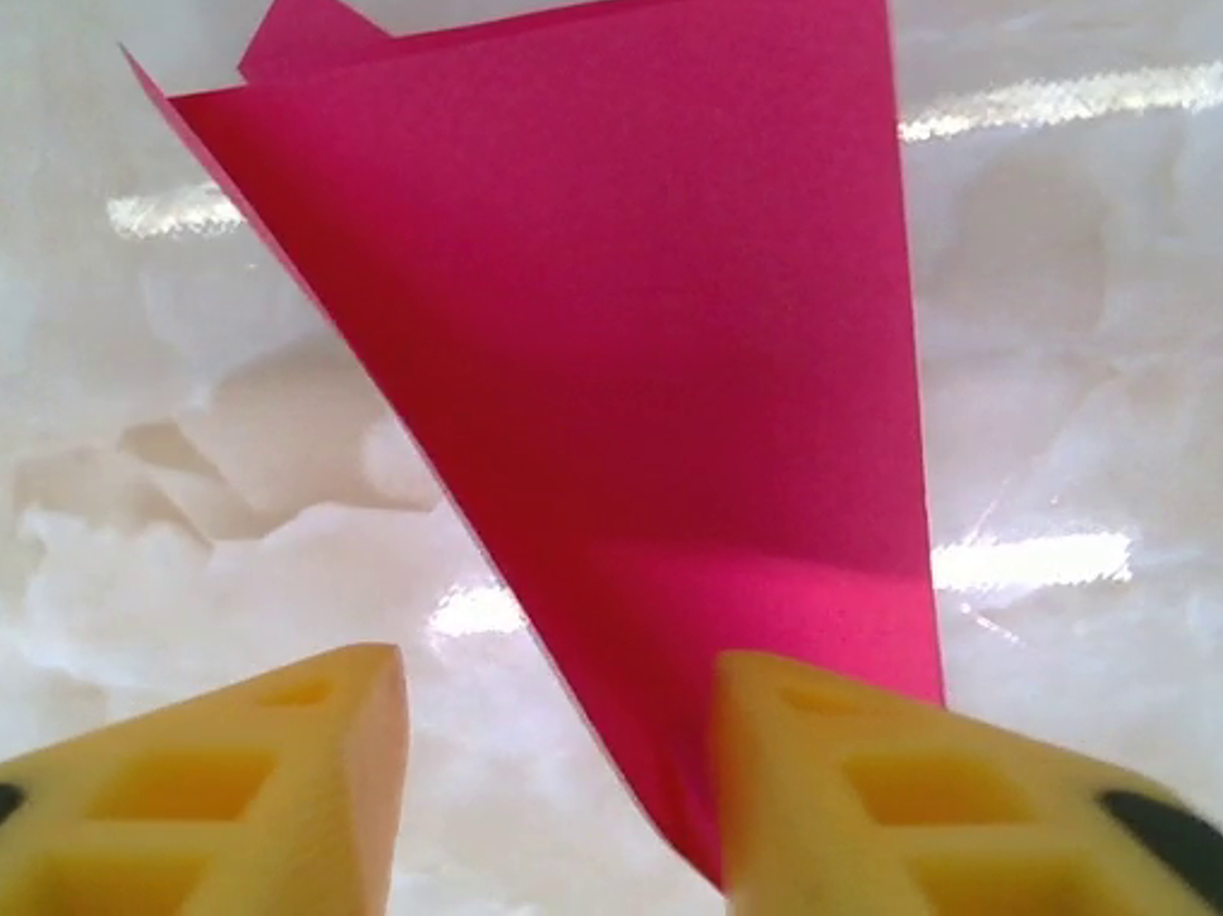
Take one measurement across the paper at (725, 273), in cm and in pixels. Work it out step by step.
True size: about 7.3 cm
Edges: (439, 472), (897, 155)
Size in the image = sqrt((897 - 439)^2 + (472 - 155)^2) = 557 px
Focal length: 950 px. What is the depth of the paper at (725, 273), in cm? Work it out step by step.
Distance = focal length * true size / size in the image = 950 * 7.3 / 557 = 12.5 cm
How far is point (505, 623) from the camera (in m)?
0.141
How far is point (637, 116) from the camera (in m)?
0.115
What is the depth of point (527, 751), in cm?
14.7
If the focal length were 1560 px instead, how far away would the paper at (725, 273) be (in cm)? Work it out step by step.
Distance = focal length * true size / size in the image = 1560 * 7.3 / 557 = 20.4 cm
